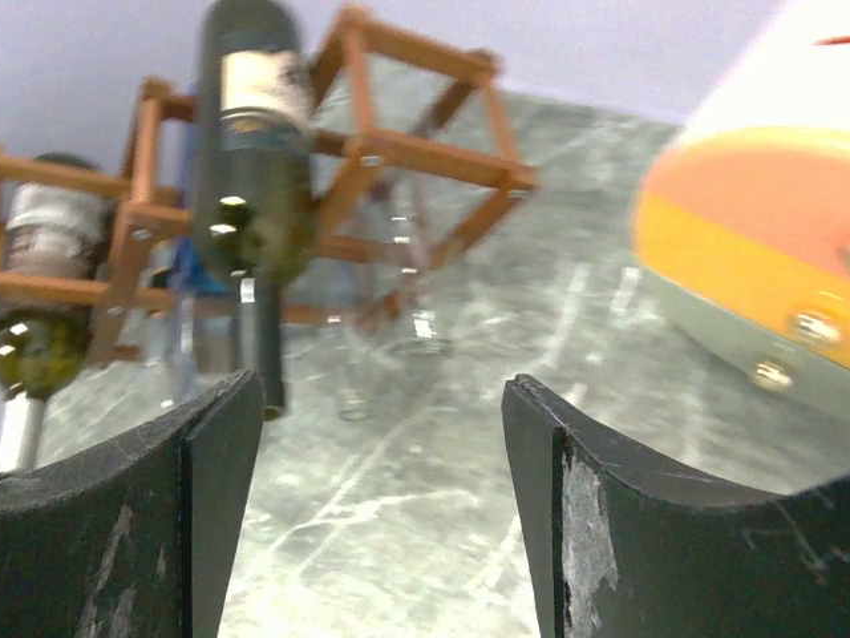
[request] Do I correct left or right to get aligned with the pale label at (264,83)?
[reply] Pretty sure it's left.
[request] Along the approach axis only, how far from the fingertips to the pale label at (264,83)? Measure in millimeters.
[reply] 255 mm along the approach axis.
